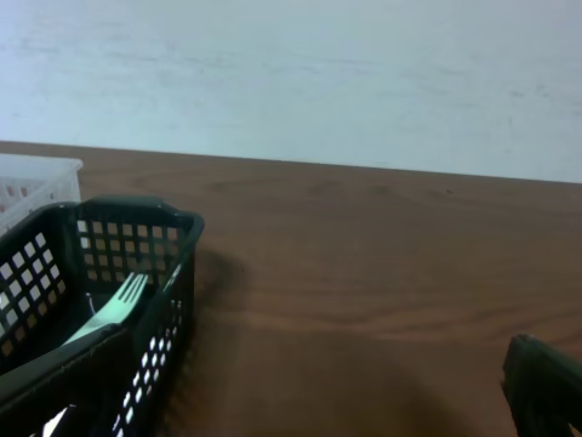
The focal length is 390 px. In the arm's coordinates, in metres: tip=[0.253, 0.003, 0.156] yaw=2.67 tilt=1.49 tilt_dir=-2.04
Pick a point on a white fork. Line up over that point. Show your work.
White fork: at (114, 313)
Where the gripper would land: below the picture
Offset right in the picture ≈ -0.153 m
Offset up in the picture ≈ 0.158 m
Picture right, in the arm's axes = (cos(yaw), sin(yaw)) = (cos(2.67), sin(2.67)) = (-0.891, 0.454)
Picture up, in the arm's axes = (-sin(yaw), cos(yaw)) = (-0.454, -0.891)
Move = offset right * picture right + offset up * picture up = -0.153 * (-0.891, 0.454) + 0.158 * (-0.454, -0.891) = (0.065, -0.210) m
Goal = tip + move = (0.253, 0.003) + (0.065, -0.210) = (0.318, -0.207) m
Distance to move = sqrt(0.065^2 + (-0.210)^2) = 0.220 m
Lined up before the move (within 0.02 m)? 0.220 >= 0.02, so no
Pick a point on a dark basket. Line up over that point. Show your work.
Dark basket: at (17, 301)
Where the gripper would land: below the picture
Offset right in the picture ≈ -0.207 m
Offset up in the picture ≈ 0.139 m
Picture right, in the arm's axes = (cos(yaw), sin(yaw)) = (cos(2.67), sin(2.67)) = (-0.891, 0.454)
Picture up, in the arm's axes = (-sin(yaw), cos(yaw)) = (-0.454, -0.891)
Move = offset right * picture right + offset up * picture up = -0.207 * (-0.891, 0.454) + 0.139 * (-0.454, -0.891) = (0.121, -0.218) m
Goal = tip + move = (0.253, 0.003) + (0.121, -0.218) = (0.374, -0.215) m
Distance to move = sqrt(0.121^2 + (-0.218)^2) = 0.249 m
Lined up before the move (within 0.02 m)? 0.249 >= 0.02, so no
